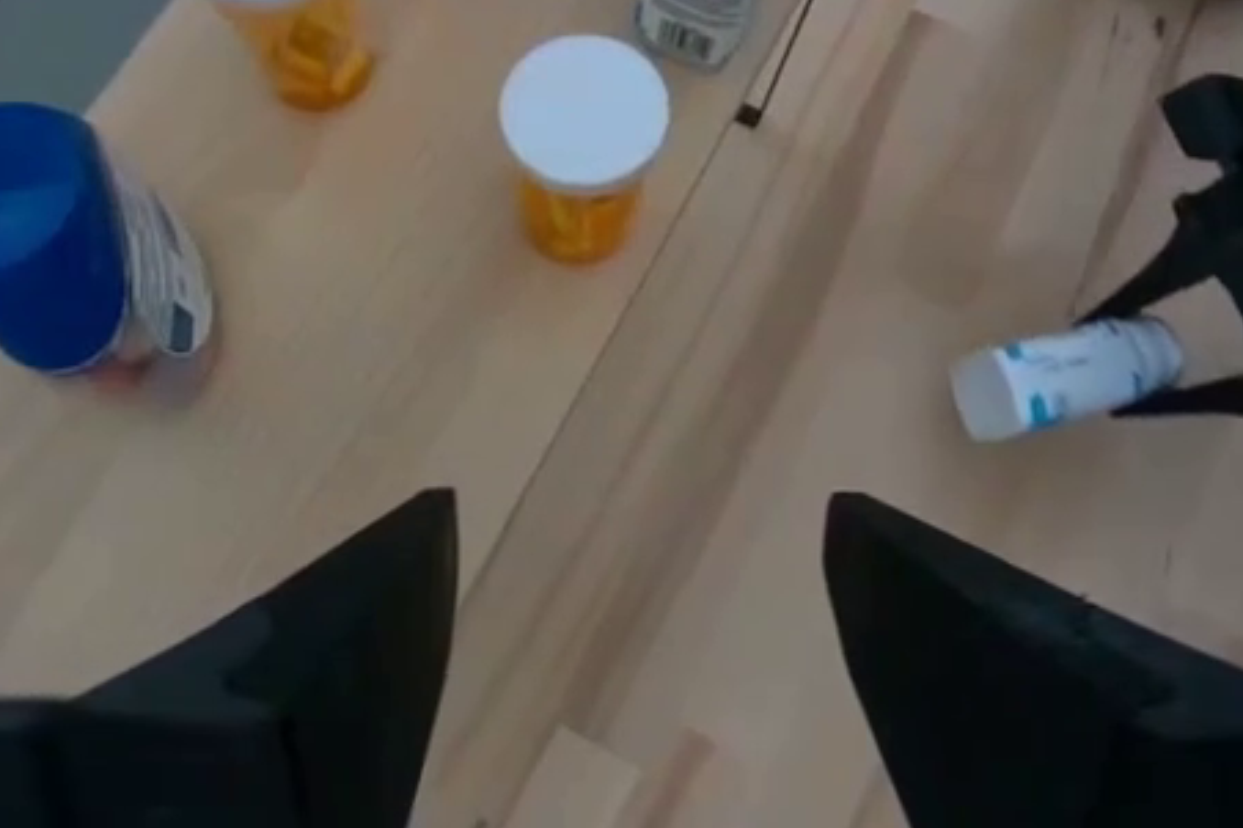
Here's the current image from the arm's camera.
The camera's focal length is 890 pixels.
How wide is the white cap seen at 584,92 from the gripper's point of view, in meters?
0.044 m.
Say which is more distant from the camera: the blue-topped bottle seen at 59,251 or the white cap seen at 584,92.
The white cap.
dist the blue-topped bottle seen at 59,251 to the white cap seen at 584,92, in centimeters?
13.3 cm.
